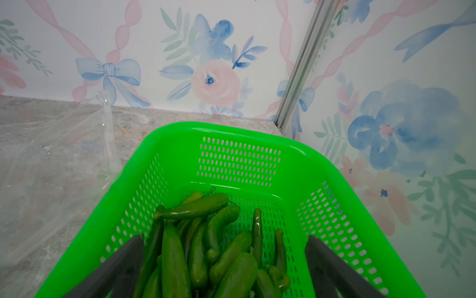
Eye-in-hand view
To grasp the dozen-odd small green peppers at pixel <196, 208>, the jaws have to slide left.
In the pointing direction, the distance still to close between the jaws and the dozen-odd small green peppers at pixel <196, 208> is 3.7 inches.
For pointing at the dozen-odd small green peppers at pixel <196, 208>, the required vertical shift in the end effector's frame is down.
